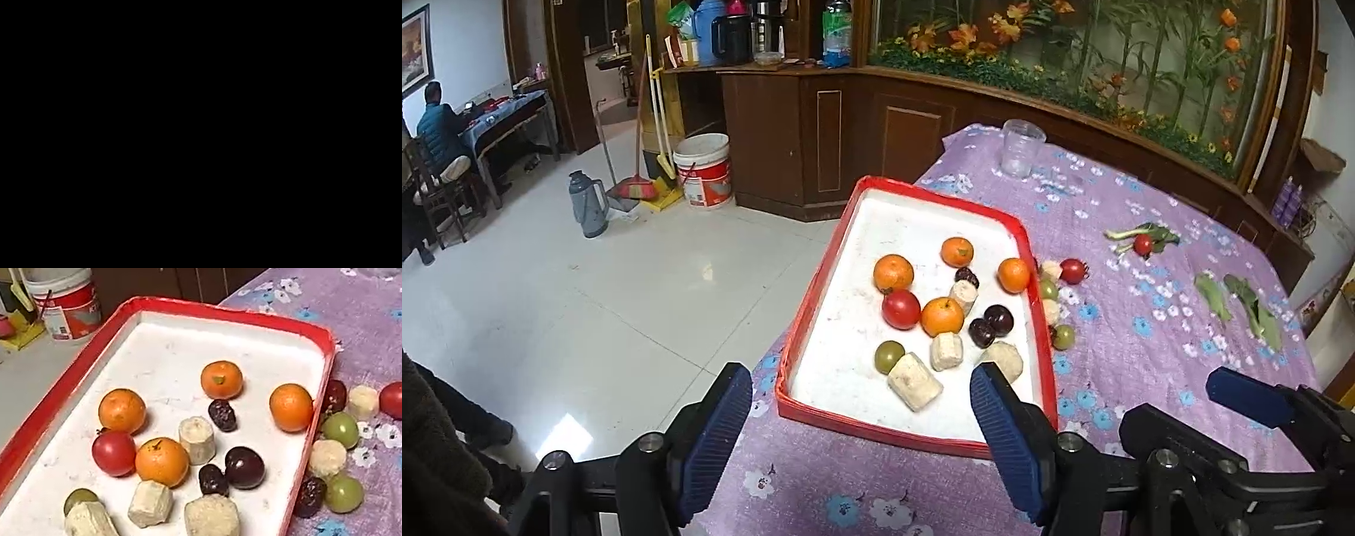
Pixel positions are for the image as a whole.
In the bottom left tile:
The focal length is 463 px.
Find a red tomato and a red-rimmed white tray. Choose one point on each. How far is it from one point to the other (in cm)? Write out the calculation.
Red tomato: at (113, 453), depth ≈ 31.9 cm
Red-rimmed white tray: at (26, 461), depth ≈ 34.2 cm
Difference in the image plane ≈ 7.4 cm
Depth difference = 34.2 - 31.9 = 2.3 cm
Total distance = √(difference in the image plane² + depth difference²) = √(7.4² + 2.3²) = 7.7 cm
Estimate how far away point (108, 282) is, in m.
1.736
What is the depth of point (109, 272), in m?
1.693
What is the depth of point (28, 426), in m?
0.341
